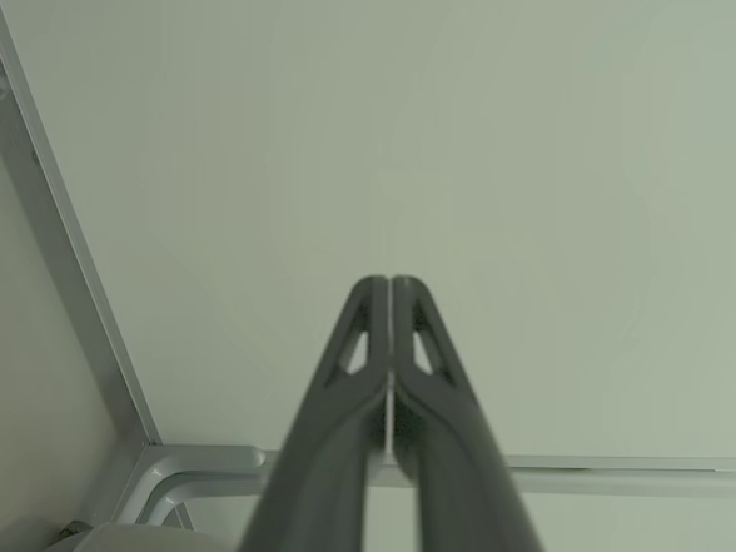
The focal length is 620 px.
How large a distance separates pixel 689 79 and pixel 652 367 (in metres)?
0.358

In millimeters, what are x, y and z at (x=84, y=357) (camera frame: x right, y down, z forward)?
(-400, 115, 864)

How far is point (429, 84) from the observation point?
1.929 ft

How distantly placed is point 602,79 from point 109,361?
0.778 metres

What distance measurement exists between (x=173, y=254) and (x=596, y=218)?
48.4cm

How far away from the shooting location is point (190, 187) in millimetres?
678

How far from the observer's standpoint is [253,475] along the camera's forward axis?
0.923 m

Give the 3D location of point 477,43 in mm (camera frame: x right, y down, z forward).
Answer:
(103, -217, 561)

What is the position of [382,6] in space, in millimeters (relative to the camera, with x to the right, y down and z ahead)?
(14, -248, 554)

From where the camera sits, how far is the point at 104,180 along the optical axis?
2.246 feet

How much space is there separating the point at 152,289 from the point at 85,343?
18.8 cm

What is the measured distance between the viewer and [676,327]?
2.325ft

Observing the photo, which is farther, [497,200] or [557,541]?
[557,541]

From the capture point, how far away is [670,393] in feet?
2.524

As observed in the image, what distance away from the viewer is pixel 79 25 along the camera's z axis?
1.942ft

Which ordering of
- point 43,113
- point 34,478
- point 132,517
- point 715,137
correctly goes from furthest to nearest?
1. point 132,517
2. point 34,478
3. point 43,113
4. point 715,137

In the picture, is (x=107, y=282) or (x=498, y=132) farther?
(x=107, y=282)

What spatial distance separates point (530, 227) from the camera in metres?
0.660

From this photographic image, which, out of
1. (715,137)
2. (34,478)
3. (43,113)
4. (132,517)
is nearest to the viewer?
(715,137)

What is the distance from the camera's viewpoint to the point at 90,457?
2.894 feet

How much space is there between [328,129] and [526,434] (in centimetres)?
49.6

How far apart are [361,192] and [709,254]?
0.380 meters

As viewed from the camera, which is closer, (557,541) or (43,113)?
(43,113)
